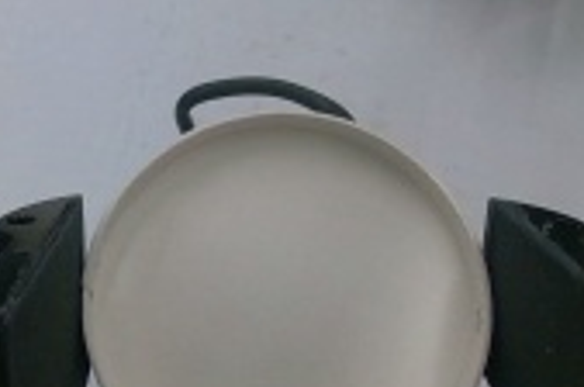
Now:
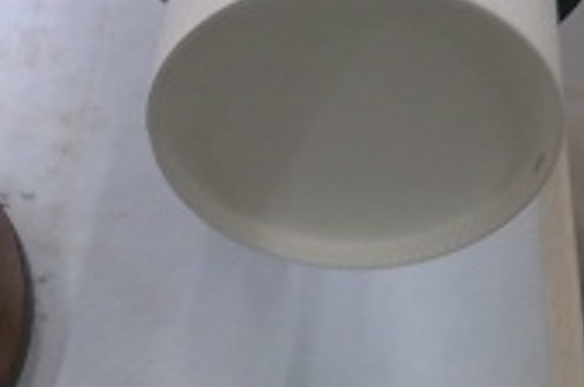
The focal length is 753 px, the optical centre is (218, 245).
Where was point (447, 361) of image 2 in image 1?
out of view
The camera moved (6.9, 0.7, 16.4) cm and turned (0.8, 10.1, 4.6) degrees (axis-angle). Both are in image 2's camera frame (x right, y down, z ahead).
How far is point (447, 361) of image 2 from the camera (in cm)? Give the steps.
In image 1: out of view, so can't triangulate
Depth ≈ 20.7 cm
